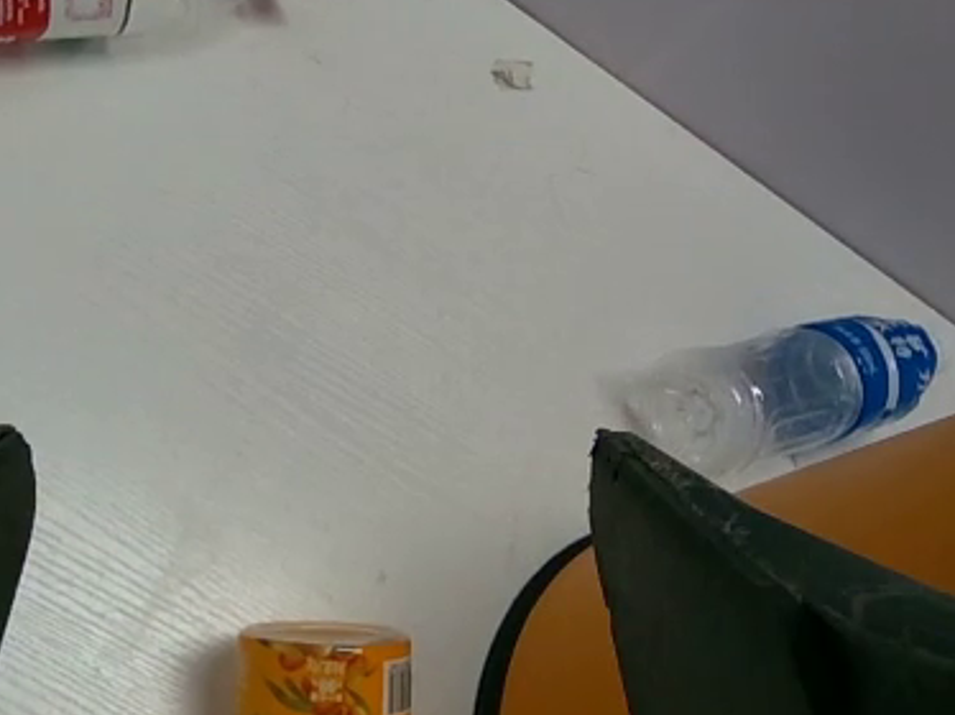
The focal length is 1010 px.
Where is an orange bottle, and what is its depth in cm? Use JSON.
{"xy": [325, 693], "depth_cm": 32.9}
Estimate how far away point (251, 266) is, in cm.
46.4
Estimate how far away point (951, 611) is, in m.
0.08
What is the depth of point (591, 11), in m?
0.59
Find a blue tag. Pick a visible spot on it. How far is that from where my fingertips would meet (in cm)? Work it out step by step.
Where the fingertips would meet: pixel (307, 452), depth ≈ 14.9 cm
Blue tag: pixel (892, 353), depth ≈ 51.3 cm
Forward = object depth - fingertip depth = 51.3 - 14.9 = 36.4 cm
Right of the fingertips ≈ 28.8 cm
Down from the fingertips ≈ -0.9 cm
Total distance = √(forward² + right² + down²) = √(36.4² + 28.8² + (-0.9)²) = 46.4 cm
